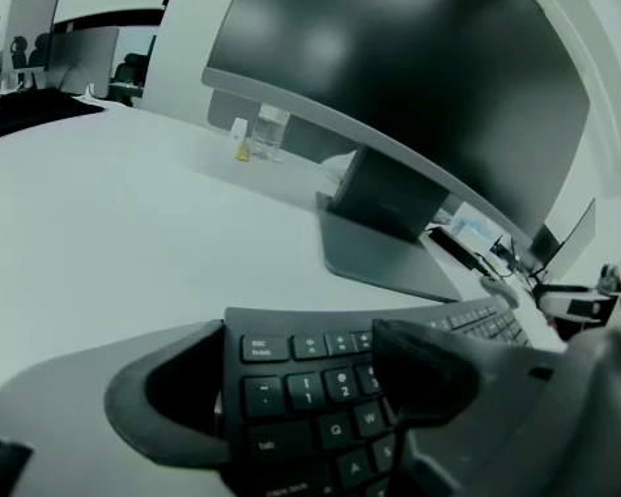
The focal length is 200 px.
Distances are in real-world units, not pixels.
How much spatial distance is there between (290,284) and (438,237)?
42.0 cm

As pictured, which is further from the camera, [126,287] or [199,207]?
[199,207]

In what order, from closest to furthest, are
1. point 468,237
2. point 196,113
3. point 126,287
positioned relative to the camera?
1. point 126,287
2. point 468,237
3. point 196,113

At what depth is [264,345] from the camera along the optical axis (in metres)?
0.091

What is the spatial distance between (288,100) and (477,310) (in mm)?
304

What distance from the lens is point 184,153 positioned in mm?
271

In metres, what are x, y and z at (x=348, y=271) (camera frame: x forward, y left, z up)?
(0.190, -0.037, -0.022)

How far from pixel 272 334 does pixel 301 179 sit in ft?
1.071

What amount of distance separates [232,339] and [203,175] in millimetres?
229

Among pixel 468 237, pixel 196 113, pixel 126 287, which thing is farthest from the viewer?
pixel 196 113

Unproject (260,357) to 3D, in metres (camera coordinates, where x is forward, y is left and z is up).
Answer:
(0.085, 0.022, -0.051)

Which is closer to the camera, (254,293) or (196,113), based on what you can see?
(254,293)

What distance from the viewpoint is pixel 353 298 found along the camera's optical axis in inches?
6.77

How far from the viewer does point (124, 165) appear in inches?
7.07

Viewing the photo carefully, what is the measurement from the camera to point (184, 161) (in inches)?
9.82

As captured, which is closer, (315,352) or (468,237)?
(315,352)

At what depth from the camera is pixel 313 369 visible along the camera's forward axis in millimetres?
92

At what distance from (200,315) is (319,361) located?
0.073 metres

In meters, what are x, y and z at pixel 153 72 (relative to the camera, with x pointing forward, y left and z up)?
(0.498, 0.672, 0.731)

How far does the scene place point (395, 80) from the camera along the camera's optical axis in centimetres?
13.2

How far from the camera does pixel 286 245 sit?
194 mm

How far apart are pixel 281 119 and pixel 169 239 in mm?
330

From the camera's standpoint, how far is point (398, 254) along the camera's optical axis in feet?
0.862
